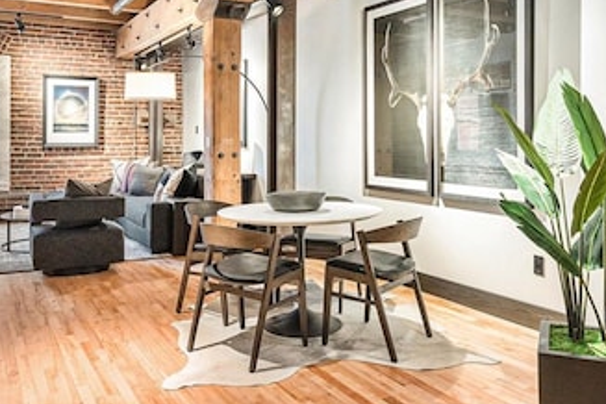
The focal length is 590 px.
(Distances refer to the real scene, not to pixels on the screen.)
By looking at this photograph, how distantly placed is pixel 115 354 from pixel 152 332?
1.19 feet

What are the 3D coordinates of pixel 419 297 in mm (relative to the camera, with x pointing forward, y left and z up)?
(3353, -648, -515)

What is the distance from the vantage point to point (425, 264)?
439 cm

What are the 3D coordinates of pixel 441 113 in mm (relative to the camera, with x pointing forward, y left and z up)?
(4039, -964, 617)

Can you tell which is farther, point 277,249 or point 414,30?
point 414,30

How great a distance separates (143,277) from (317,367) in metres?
2.39

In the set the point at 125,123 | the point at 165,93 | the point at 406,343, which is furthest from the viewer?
the point at 125,123

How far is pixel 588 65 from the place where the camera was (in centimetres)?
258

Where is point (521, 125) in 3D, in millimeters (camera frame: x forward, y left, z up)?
(3493, -1311, 467)

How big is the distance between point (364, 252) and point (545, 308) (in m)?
1.20

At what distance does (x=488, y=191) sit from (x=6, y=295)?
3484mm

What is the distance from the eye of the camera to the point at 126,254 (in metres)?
5.85

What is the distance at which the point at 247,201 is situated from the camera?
19.0 ft

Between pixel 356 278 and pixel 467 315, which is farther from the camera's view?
pixel 467 315

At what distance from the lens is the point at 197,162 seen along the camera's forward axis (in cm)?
676

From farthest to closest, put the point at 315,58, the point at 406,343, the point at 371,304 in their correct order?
the point at 315,58 → the point at 371,304 → the point at 406,343

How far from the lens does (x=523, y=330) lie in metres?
3.53

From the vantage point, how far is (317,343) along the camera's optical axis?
3.36 metres

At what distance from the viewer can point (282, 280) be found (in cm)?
316

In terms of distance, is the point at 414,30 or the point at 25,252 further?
the point at 25,252

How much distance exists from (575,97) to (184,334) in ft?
8.15

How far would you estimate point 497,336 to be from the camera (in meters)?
3.45

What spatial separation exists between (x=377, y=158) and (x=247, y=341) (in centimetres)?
194
